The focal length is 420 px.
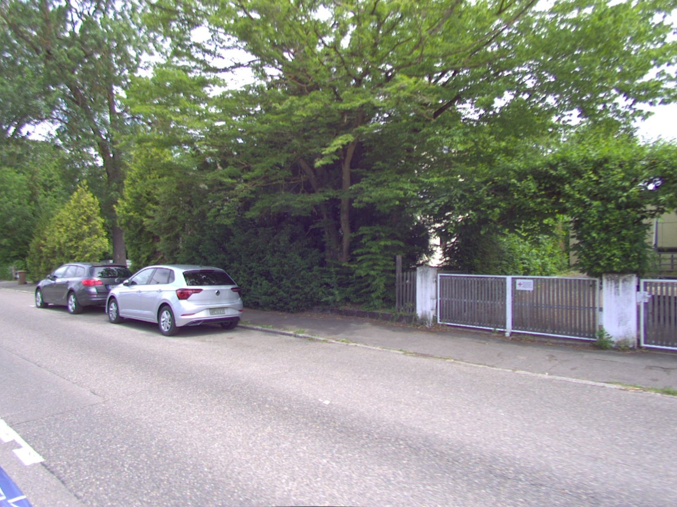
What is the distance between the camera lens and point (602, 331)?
315 inches

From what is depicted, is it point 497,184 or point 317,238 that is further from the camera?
point 317,238

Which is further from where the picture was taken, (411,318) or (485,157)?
(485,157)

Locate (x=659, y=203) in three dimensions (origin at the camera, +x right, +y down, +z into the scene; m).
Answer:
(5.17, -0.79, 7.10)

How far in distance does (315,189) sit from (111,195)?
765 inches

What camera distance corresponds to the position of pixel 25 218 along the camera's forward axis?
33970mm

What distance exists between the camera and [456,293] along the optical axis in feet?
29.8

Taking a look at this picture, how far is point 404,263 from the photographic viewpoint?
11135 millimetres

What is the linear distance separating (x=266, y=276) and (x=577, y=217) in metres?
7.96

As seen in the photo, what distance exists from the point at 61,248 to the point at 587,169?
25066 millimetres

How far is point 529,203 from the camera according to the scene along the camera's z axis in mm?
7801

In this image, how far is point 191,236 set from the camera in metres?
14.9

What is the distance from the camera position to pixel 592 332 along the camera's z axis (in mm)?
7587

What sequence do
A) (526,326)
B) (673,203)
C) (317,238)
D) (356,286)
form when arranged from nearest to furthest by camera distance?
(673,203) < (526,326) < (356,286) < (317,238)

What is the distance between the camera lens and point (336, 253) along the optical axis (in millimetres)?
12386

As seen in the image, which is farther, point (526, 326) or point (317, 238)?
point (317, 238)

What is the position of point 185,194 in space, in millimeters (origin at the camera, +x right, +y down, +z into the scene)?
(-5731, -2149, 15498)

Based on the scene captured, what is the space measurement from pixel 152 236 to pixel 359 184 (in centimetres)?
1002

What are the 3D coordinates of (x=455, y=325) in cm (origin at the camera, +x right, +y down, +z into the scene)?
(254, 152, 929)

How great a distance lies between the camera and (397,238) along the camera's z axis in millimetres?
10172

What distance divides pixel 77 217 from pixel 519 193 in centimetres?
2345

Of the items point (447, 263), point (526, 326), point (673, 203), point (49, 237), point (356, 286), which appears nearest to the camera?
point (673, 203)

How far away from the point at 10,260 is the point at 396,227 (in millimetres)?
36458
